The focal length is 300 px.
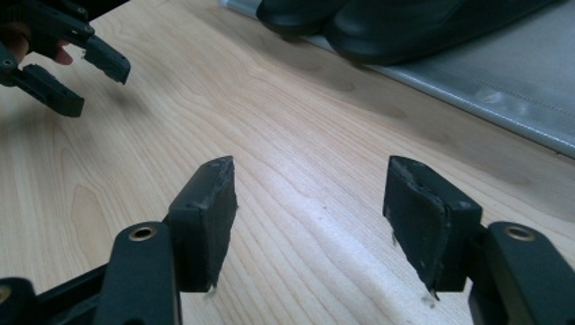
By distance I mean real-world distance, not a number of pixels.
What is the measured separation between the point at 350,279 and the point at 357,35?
6.79 inches

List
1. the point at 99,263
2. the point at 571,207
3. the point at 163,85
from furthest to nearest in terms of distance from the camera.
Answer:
the point at 163,85, the point at 99,263, the point at 571,207

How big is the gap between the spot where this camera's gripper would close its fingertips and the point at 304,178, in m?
0.089

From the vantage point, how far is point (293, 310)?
0.506 ft

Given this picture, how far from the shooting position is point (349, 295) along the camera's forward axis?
153 mm

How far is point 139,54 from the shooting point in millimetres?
353

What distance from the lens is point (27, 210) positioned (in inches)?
9.37

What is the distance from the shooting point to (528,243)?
0.063 metres

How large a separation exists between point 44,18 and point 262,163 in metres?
0.225

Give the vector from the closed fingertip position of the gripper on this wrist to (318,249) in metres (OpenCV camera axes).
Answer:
(0.009, 0.042, 0.058)

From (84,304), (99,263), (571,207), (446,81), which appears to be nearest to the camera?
(84,304)

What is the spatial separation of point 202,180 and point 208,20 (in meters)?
0.344

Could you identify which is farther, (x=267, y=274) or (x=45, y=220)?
(x=45, y=220)

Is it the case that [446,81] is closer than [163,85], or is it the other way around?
[446,81]

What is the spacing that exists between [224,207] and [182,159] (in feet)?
0.536

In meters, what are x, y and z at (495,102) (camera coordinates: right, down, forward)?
(0.142, -0.041, 0.198)

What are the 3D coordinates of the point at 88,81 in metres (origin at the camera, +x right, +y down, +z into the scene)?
(-0.230, -0.095, 0.340)

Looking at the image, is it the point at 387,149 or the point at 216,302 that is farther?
the point at 387,149

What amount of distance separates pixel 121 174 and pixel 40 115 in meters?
0.167

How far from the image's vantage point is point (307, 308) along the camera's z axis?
0.154 m

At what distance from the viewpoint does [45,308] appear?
0.198 feet

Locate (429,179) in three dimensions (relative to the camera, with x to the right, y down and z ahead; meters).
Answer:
(0.042, 0.005, 0.085)

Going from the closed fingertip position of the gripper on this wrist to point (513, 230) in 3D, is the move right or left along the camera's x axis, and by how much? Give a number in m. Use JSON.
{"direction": "right", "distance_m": 0.043}

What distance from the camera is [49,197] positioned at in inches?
9.52

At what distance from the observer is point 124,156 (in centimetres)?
25.2

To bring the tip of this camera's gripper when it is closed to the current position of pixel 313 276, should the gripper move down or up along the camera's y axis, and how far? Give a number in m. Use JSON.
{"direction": "down", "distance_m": 0.055}

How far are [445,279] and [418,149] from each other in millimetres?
136
